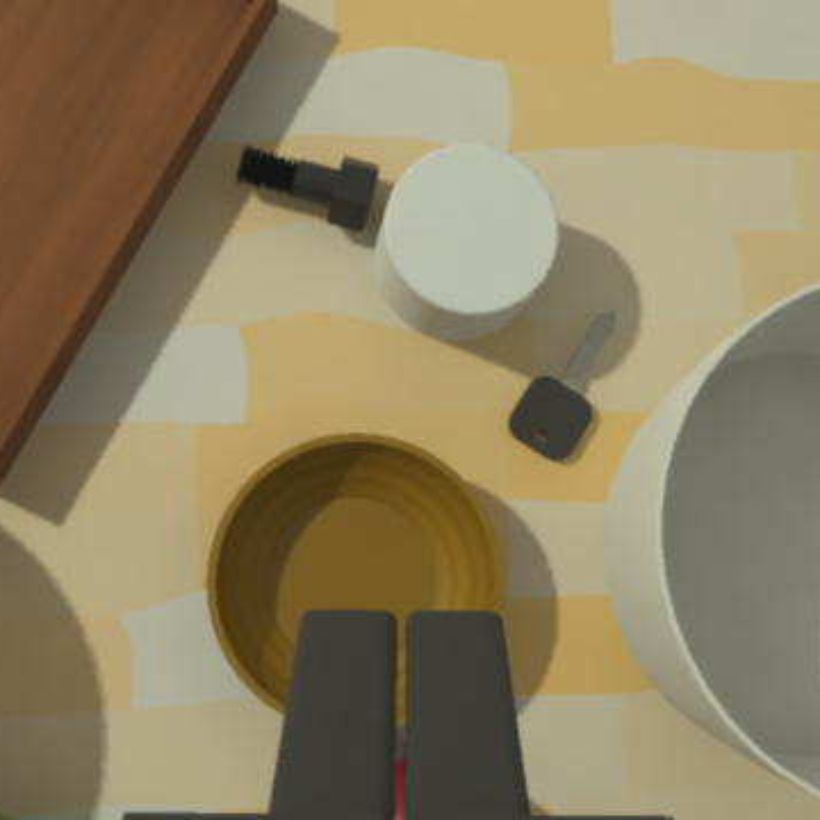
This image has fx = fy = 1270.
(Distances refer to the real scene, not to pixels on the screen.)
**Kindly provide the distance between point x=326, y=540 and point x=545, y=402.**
3 inches

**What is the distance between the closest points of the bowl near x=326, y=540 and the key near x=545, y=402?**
1 inch

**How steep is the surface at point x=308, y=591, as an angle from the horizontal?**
0 degrees

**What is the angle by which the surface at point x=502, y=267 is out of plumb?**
90 degrees

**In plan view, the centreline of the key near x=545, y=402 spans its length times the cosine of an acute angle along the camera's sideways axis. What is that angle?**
58 degrees

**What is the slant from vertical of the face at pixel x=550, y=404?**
90 degrees

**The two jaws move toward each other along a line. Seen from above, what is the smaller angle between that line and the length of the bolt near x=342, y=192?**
13 degrees

